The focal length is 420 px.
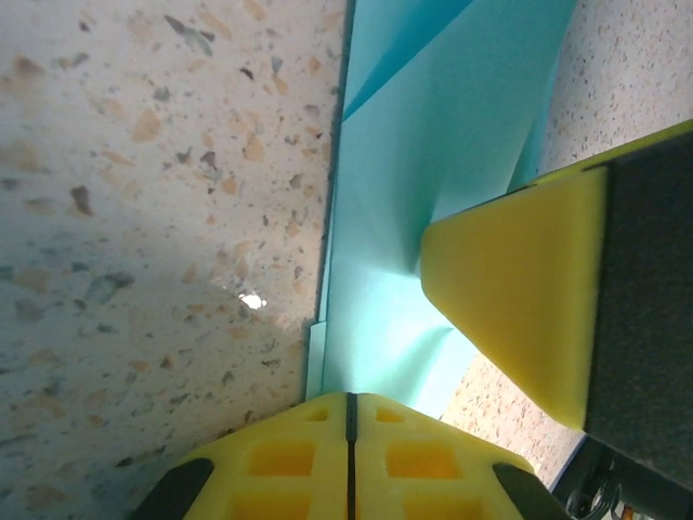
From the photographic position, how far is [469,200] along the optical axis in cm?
11.2

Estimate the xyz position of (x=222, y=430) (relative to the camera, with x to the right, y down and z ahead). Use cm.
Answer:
(-2.2, 3.1, 7.6)

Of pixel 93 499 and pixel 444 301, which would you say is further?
pixel 444 301

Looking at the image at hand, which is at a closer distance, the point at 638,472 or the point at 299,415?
the point at 299,415

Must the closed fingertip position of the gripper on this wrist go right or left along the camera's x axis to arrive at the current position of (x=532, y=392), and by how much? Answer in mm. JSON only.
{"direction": "right", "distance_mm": 26}

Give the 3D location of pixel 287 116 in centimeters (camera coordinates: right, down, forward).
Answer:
(-1.0, -2.4, 7.0)

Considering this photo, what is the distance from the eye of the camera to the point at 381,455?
0.065 meters

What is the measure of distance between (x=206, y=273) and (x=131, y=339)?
1.4 cm

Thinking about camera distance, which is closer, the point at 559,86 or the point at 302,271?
the point at 302,271

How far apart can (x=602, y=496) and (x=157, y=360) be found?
14.82 inches

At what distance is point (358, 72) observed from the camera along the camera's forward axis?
7.7cm

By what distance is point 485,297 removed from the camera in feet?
0.230

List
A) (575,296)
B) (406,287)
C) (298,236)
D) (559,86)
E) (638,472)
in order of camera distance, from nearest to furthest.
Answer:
(575,296), (298,236), (406,287), (559,86), (638,472)

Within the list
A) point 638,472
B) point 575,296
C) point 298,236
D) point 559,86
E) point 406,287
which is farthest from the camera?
point 638,472

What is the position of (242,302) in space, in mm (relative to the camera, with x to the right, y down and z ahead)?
(-18, 7, 72)

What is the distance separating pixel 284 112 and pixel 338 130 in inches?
0.49

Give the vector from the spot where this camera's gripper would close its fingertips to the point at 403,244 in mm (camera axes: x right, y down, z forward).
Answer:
(12, -38, 4)

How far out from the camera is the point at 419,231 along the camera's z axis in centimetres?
10.0

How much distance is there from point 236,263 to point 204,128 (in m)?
0.022

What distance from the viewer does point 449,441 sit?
0.069 m

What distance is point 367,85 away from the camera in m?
0.079

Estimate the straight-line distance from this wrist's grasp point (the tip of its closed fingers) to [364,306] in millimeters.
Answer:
24

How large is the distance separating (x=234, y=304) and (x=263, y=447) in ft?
0.079

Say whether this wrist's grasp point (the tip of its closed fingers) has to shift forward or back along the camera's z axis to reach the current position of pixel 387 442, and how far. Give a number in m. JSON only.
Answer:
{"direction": "back", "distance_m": 0.024}

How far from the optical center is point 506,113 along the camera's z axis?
0.378 feet

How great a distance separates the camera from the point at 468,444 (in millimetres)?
67

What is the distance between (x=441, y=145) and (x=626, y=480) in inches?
13.78
